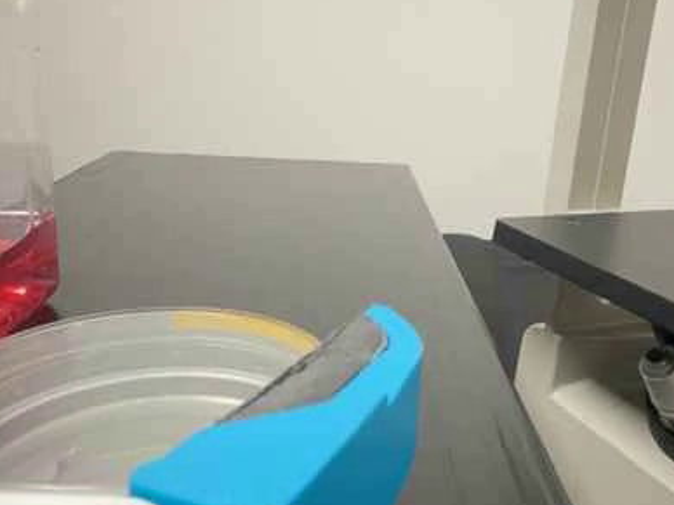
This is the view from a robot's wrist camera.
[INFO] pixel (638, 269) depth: 11in
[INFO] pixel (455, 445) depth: 8in
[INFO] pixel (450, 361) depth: 10in
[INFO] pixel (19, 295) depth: 10in
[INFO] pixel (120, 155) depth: 24in
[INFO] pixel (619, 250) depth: 13in
